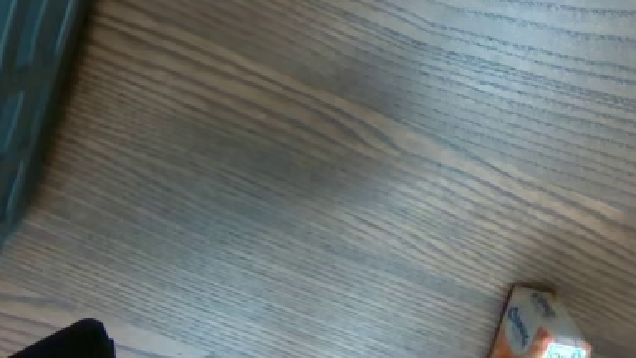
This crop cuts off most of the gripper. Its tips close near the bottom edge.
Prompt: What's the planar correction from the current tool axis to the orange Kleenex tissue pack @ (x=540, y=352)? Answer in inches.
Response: 2.8 in right; 4.8 in down

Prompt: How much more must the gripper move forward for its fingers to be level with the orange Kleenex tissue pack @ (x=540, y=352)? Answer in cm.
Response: 11.8 cm

